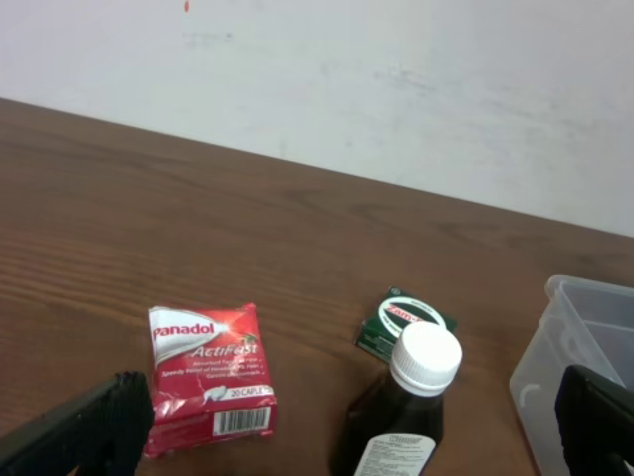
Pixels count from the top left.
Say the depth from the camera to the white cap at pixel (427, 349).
0.195 m
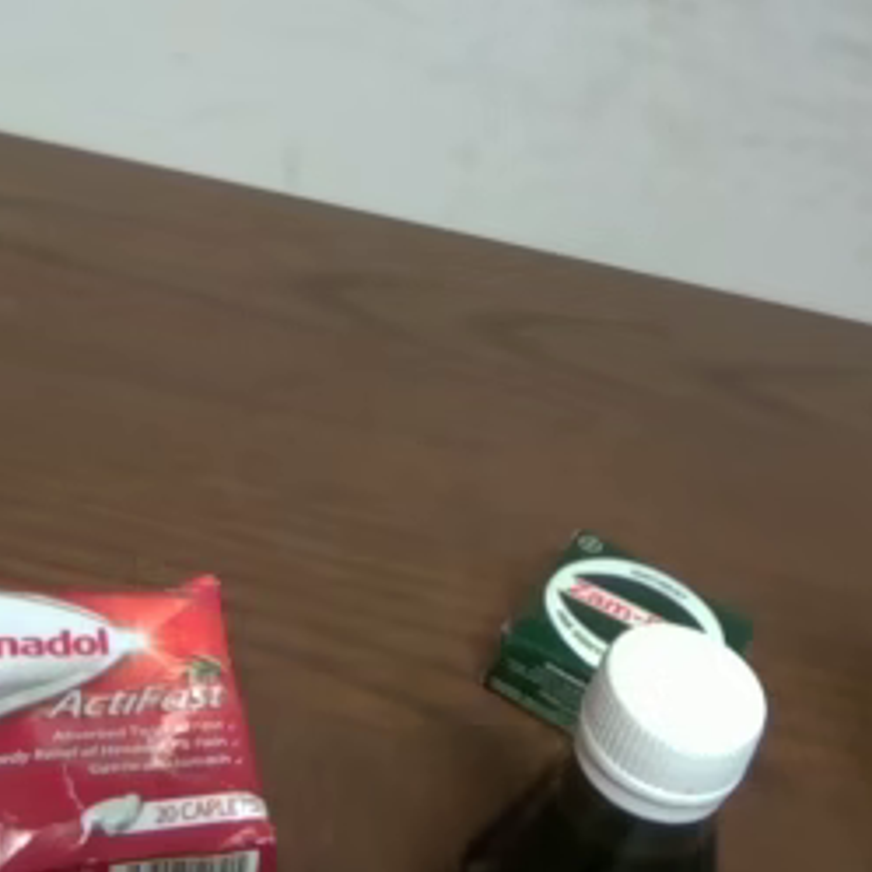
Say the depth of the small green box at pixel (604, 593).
0.348 m
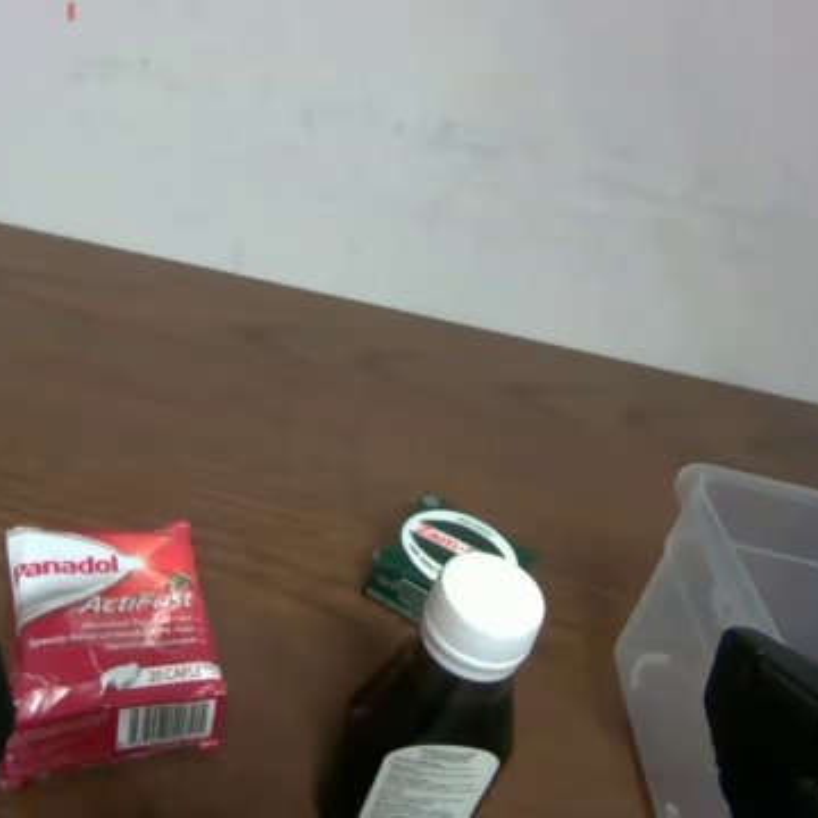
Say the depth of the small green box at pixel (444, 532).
0.349 m
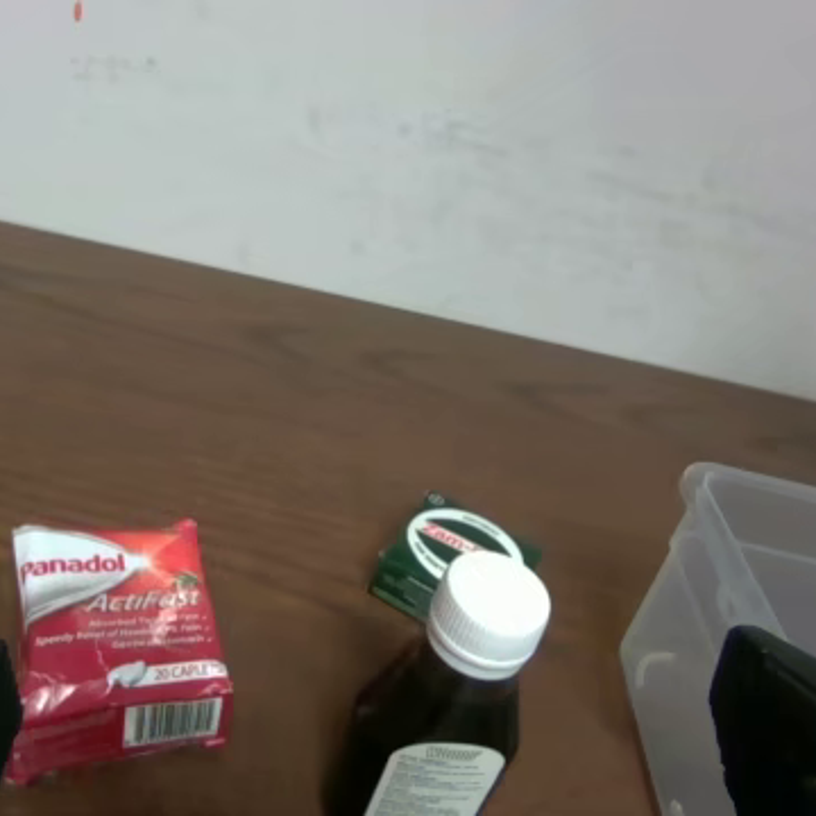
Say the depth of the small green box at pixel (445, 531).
0.348 m
